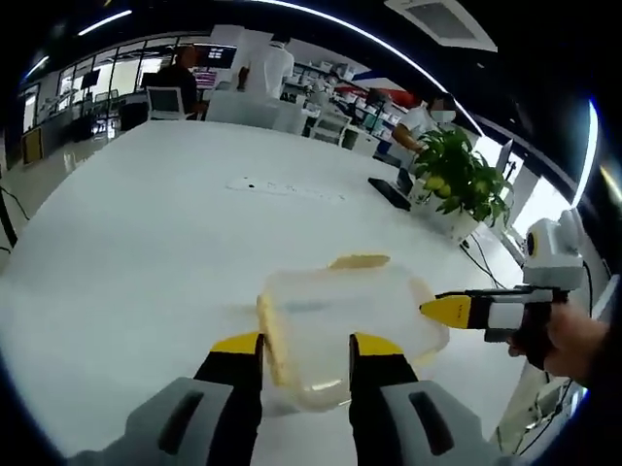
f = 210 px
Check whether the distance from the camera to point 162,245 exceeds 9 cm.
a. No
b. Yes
b.
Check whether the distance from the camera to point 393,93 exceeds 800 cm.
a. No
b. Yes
a.
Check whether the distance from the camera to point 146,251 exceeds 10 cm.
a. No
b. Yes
b.
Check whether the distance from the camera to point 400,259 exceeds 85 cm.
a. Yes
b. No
b.
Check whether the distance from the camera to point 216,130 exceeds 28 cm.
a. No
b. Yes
b.
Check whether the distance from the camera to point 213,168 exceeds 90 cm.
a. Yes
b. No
b.
